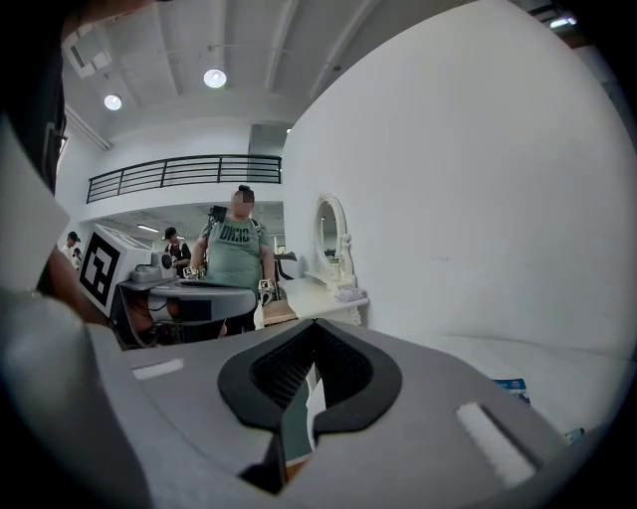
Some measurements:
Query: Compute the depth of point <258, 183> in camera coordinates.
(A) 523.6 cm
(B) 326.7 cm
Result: (B) 326.7 cm
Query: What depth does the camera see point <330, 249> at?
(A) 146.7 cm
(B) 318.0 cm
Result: (A) 146.7 cm
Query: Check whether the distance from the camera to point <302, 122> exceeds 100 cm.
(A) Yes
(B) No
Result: (A) Yes
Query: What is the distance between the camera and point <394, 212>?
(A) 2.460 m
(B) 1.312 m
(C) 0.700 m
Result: (C) 0.700 m
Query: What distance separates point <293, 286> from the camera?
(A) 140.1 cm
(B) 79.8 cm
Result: (A) 140.1 cm
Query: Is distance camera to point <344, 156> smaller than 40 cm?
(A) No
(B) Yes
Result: (A) No
